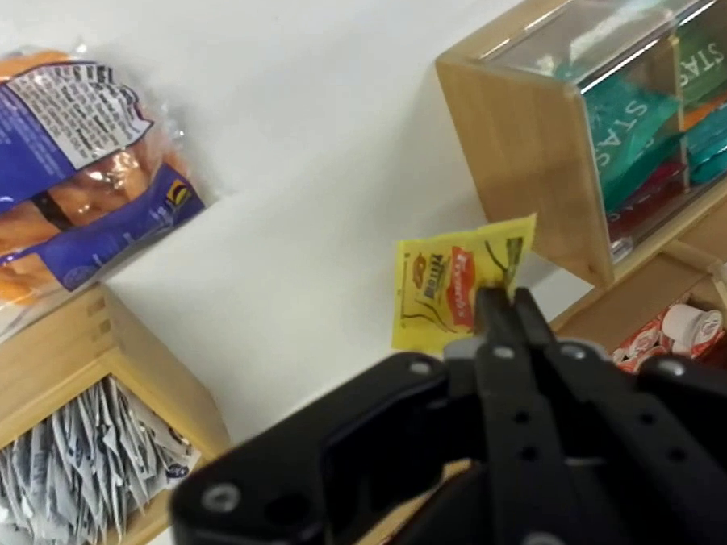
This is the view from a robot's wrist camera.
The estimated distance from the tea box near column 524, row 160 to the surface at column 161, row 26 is 0.17 m.
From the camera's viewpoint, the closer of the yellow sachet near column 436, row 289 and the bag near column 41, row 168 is the yellow sachet.
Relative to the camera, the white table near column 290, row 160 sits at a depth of 0.29 m.
